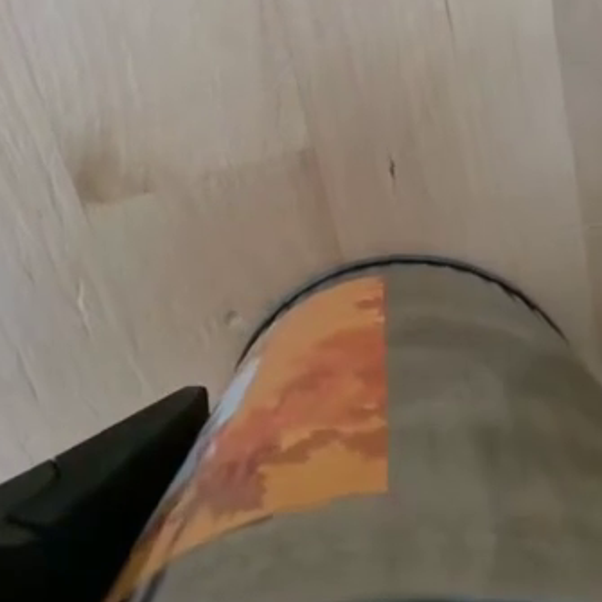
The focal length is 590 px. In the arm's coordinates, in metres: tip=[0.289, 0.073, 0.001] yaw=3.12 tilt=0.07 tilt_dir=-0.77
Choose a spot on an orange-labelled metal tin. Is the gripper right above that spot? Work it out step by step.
Orange-labelled metal tin: at (396, 464)
Going straight down, the gripper lands at: (410, 376)
Gap right in the picture ≈ -0.004 m
Gap up in the picture ≈ 0.017 m (measured parallel to the ground, though from here the point appears below the landing spot)
Picture right, in the arm's axes = (cos(yaw), sin(yaw)) = (cos(3.12), sin(3.12)) = (-1.000, 0.022)
Picture up, in the arm's axes = (-sin(yaw), cos(yaw)) = (-0.022, -1.000)
Move = gap right × picture right + gap up × picture up = -0.004 × (-1.000, 0.022) + 0.017 × (-0.022, -1.000) = (0.004, -0.017) m
Goal = tip + move = (0.289, 0.073) + (0.004, -0.017) = (0.293, 0.056) m
Length of the move = √(0.004² + (-0.017)²) = 0.017 m
Lined up (within 0.02 m)? 0.017 < 0.02, so yes
